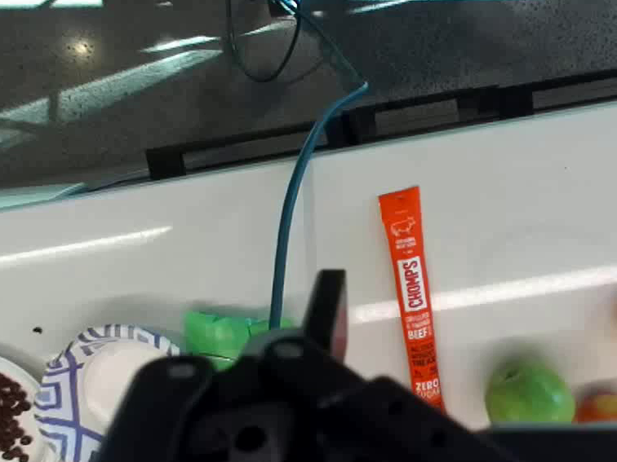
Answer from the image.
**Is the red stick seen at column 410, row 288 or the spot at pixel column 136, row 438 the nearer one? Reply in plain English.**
The spot at pixel column 136, row 438 is closest.

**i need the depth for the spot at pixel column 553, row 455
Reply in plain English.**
Depth: 8.5 cm.

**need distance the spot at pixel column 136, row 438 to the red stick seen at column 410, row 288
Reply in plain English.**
Approximately 41.4 cm.

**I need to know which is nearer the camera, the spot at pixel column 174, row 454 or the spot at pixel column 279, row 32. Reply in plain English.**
The spot at pixel column 174, row 454 is nearer.

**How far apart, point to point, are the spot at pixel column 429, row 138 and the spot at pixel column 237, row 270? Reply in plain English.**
Straight line: 19.8 cm.

